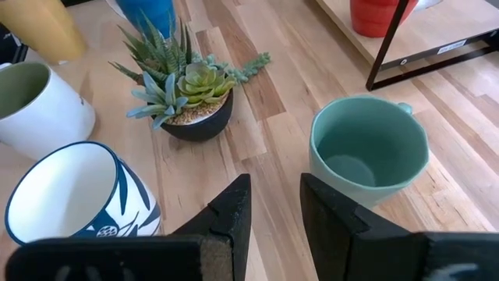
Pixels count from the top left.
(1) When the teal mug is spotted before the plant during a straight side-to-side glance across the photo, toward which side, right or left, is the glance moving?
Solution: Left
(2) From the camera's view, which side of the teal mug should I push, right or left, to slide it away from the plant?
Solution: Left
(3) Which of the plant or the teal mug sits with a smaller gap to the image's upper border?
Solution: The plant
(4) Which is safer from a crop that removes the bottom part of the photo, the plant or the teal mug?
Solution: The plant
